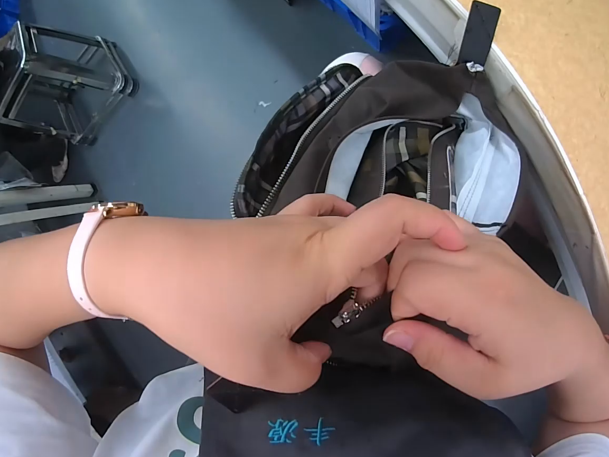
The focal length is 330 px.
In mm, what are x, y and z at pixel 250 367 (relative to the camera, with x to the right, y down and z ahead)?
(-20, 51, 111)

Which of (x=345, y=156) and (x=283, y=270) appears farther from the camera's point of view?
(x=345, y=156)

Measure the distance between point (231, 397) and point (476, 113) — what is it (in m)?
0.29

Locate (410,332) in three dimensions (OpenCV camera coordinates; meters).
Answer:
(0.048, 0.047, 0.137)

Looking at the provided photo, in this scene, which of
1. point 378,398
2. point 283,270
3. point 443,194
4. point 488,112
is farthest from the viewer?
point 488,112

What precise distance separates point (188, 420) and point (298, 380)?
0.09 m

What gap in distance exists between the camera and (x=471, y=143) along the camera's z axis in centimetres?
24.7

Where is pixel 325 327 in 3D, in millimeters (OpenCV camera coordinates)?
(10, 47, 151)

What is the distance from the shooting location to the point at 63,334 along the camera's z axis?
1.40 metres

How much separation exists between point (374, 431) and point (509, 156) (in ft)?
0.76

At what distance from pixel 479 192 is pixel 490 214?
26 mm

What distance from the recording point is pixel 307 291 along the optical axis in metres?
0.11

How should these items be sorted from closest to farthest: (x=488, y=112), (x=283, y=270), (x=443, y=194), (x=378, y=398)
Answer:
(x=283, y=270), (x=378, y=398), (x=443, y=194), (x=488, y=112)

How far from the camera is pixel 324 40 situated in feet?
2.96

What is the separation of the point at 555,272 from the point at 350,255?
0.45m

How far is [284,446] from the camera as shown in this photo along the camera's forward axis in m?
0.15

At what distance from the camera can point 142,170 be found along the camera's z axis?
1139 mm

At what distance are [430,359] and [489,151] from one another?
0.664ft

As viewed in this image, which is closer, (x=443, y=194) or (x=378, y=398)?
(x=378, y=398)

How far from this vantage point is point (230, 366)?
109 millimetres

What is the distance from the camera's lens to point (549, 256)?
382 millimetres

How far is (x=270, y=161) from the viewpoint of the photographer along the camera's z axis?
0.953 feet
